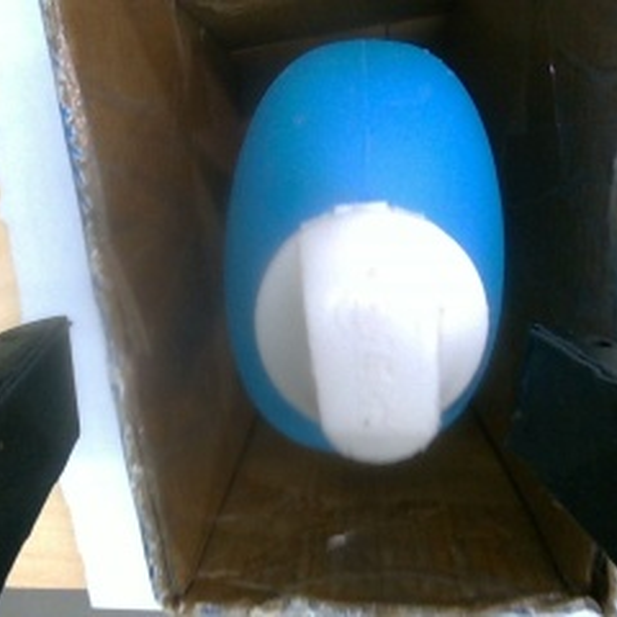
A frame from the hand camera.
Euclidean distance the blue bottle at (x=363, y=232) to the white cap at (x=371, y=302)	1.0 cm.
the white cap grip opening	3.2 cm.
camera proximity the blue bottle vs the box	The blue bottle.
